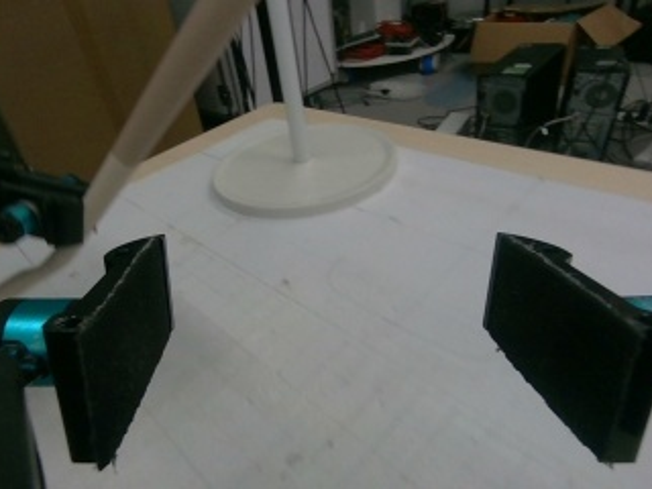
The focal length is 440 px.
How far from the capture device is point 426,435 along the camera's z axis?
24.0cm

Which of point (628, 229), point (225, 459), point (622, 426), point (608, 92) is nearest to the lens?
point (622, 426)

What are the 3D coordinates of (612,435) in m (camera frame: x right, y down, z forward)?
(0.044, 0.030, 0.074)

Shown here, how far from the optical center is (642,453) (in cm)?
22.4

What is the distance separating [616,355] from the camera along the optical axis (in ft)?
0.237

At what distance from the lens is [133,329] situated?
0.078 meters

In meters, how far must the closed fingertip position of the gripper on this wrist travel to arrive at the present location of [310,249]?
0.275

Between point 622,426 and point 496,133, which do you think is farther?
point 496,133

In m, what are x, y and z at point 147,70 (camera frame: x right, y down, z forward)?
(-0.725, -0.708, 1.729)

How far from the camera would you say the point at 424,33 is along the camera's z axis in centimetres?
302.8

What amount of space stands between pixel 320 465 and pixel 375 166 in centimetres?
31.9

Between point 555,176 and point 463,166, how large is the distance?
0.273 feet

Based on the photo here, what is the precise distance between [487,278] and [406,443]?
14.5cm

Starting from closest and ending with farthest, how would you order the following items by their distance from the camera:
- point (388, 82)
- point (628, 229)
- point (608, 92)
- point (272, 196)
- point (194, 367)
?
point (194, 367)
point (628, 229)
point (272, 196)
point (608, 92)
point (388, 82)

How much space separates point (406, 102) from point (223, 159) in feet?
7.158

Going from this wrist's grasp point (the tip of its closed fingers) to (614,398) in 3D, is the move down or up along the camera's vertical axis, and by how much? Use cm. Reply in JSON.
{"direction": "down", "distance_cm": 1.7}

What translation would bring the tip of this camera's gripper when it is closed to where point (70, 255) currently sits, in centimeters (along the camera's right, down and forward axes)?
(-12.5, -0.1, 9.6)

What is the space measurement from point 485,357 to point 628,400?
217 millimetres

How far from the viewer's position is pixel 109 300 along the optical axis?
70 millimetres

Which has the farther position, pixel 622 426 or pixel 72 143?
pixel 72 143

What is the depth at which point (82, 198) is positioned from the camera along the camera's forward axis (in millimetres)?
202

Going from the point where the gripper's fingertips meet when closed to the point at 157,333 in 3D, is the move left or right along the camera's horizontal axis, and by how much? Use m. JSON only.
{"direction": "left", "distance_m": 0.033}

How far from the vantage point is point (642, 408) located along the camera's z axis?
7.1 cm

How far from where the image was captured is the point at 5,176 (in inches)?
8.45

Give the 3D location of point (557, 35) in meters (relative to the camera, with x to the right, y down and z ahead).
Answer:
(1.093, -0.996, 2.211)

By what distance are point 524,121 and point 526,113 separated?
2.8 cm

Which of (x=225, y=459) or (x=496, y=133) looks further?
(x=496, y=133)
